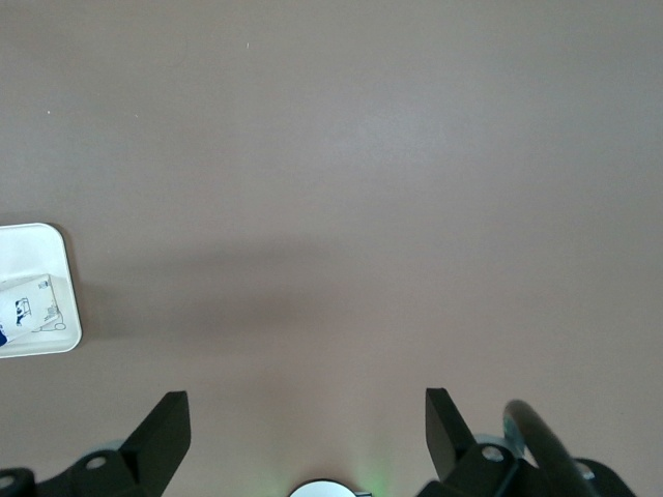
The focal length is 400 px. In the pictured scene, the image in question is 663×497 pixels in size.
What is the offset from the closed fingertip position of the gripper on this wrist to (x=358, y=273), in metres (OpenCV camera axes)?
(0.053, -0.020, 0.507)

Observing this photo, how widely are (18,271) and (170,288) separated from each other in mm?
250

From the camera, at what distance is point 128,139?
63.0 cm

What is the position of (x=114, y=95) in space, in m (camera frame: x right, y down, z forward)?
(-0.342, -0.241, 0.618)

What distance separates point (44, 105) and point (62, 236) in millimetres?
207

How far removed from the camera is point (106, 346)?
68.5 cm

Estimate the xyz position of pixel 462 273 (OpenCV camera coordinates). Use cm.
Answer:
(21.6, 4.0, 67.4)

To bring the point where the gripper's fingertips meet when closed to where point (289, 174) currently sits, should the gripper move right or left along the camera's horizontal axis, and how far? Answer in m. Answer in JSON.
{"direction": "left", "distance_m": 0.060}

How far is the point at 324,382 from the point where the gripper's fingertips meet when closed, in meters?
0.565

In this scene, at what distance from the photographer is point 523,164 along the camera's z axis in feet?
2.118

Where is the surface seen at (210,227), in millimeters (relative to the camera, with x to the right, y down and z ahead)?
(-201, -37, 655)

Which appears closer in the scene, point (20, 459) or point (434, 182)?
point (434, 182)

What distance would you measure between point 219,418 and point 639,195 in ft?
2.667

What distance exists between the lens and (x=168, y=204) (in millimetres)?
647

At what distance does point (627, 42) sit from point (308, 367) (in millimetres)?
730

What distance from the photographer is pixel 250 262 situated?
0.665m

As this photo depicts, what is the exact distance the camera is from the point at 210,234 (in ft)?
2.154

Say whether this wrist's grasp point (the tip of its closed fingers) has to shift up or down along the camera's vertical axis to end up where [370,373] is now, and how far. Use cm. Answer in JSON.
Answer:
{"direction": "down", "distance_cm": 15.6}

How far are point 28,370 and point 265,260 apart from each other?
460 millimetres

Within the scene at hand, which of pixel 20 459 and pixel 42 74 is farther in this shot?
pixel 20 459

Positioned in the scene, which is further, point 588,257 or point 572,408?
point 572,408

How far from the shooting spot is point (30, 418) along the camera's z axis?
0.704 metres

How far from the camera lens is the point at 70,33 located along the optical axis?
0.603 m

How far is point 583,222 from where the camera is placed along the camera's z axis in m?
0.662

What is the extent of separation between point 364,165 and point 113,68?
1.361ft
